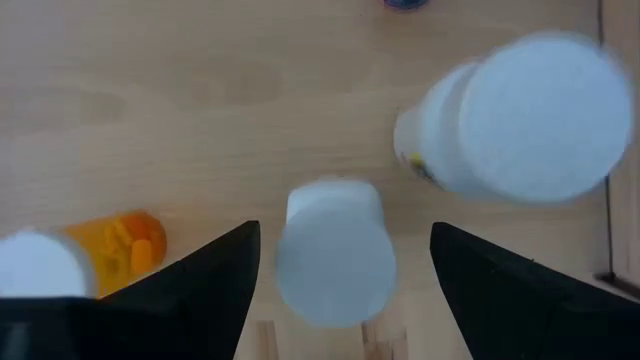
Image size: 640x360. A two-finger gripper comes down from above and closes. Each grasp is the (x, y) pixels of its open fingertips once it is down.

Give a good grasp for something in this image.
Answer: [[261, 247], [412, 228]]

